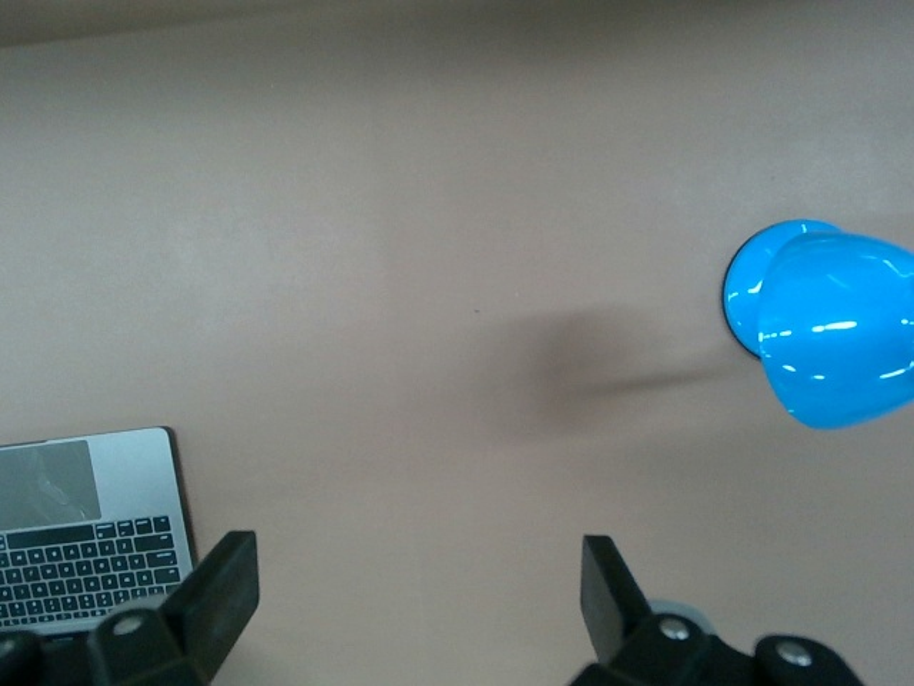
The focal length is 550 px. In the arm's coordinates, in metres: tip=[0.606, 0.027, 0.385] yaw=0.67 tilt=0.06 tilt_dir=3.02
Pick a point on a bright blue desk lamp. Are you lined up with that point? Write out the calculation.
Bright blue desk lamp: pixel (817, 296)
Going straight down, the gripper lands at: (463, 377)
Gap right in the image ≈ 0.204 m
Gap up in the image ≈ 0.074 m
Image right, in the arm's axes = (cos(yaw), sin(yaw)) = (cos(0.67), sin(0.67)) = (0.784, 0.621)
Image up, in the arm's axes = (-sin(yaw), cos(yaw)) = (-0.621, 0.784)
Move = gap right · image right + gap up · image up = 0.204 · (0.784, 0.621) + 0.074 · (-0.621, 0.784) = (0.114, 0.185) m
Goal = tip + move = (0.606, 0.027) + (0.114, 0.185) = (0.720, 0.212) m
Length of the move = √(0.114² + 0.185²) = 0.217 m
Lined up (within 0.02 m)? 0.217 ≥ 0.02, so no
